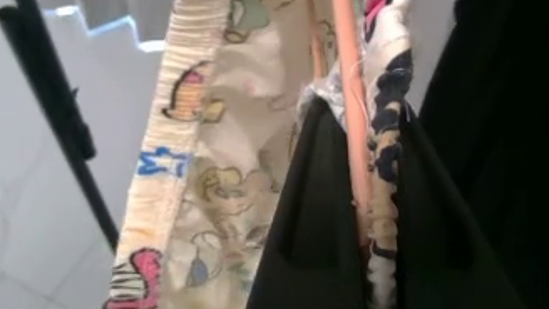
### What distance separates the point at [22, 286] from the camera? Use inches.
around 47.4 inches

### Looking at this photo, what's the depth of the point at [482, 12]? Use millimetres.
around 464 millimetres

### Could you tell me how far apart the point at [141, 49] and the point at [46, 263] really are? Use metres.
around 0.663 metres

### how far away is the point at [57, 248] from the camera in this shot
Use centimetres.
around 125.3 centimetres

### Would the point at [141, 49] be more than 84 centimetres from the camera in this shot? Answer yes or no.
yes

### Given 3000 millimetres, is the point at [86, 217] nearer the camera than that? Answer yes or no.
yes

